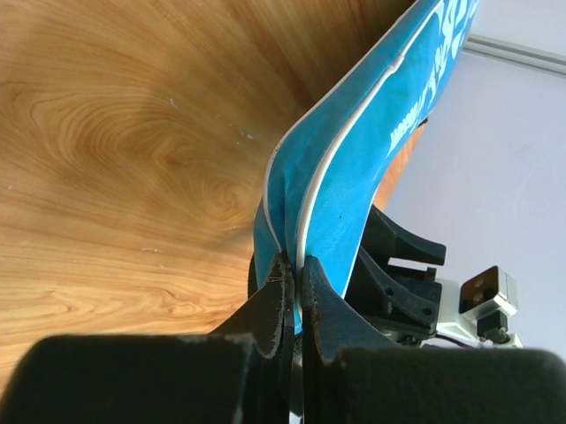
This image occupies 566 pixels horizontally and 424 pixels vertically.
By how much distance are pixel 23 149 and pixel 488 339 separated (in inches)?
13.11

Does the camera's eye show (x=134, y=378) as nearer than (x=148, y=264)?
Yes

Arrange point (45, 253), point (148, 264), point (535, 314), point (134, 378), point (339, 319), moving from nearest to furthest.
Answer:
point (134, 378), point (339, 319), point (45, 253), point (148, 264), point (535, 314)

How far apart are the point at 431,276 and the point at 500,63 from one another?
726mm

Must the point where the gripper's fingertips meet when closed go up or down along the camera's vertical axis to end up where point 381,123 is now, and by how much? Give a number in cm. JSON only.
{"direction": "up", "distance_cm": 6.4}

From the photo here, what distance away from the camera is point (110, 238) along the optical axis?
0.663ft

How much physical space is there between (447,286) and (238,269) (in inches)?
7.44

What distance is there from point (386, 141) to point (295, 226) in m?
0.092

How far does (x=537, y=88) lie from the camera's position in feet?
2.610

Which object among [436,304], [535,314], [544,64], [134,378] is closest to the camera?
[134,378]

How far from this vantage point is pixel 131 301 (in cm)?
23.8

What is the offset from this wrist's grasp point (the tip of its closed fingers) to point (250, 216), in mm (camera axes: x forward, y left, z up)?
(173, 33, 15)

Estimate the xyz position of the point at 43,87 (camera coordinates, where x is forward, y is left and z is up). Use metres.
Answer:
(0.145, 0.088, 0.046)

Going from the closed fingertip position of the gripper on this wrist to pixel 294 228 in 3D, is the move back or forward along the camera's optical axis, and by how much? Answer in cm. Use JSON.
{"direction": "back", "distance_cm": 1.8}

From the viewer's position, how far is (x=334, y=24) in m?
0.306

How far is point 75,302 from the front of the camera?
20.1cm

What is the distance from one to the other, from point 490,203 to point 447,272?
0.174m

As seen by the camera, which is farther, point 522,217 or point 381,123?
point 522,217

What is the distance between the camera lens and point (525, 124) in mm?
792

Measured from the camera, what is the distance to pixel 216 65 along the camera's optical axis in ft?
0.706

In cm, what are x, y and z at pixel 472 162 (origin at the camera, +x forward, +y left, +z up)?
(81.6, -41.6, 11.0)

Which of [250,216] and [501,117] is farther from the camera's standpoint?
[501,117]

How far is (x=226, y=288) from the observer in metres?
0.340

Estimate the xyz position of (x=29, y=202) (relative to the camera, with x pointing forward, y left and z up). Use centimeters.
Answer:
(15.8, 10.2, 0.4)

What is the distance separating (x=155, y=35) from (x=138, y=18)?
0.037 feet

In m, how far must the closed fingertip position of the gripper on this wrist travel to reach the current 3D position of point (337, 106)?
0.071

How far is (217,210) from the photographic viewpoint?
0.907ft
